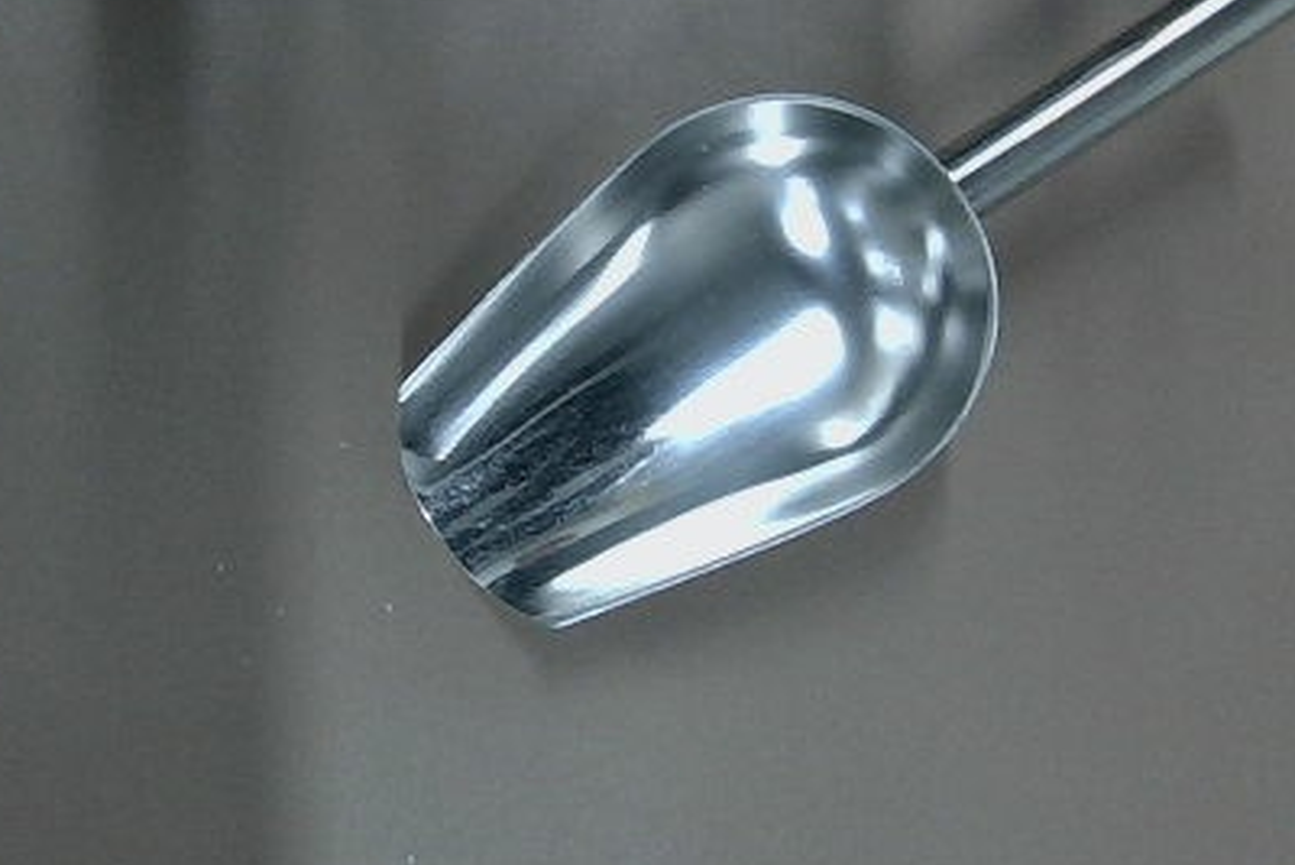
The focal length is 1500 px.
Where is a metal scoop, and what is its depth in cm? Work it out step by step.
Position in the image: (749, 335)
Opposite edges: (807, 97), (959, 423)
Size in the image = sqrt((959 - 807)**2 + (423 - 97)**2) = 360 px
Real size ~ 8.3 cm
Distance from the camera = focal length * real size / size in the image = 1500 * 8.3 / 360 = 34.6 cm
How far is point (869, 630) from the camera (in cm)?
37.9
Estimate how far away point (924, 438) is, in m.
0.348
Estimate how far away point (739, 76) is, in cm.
38.3
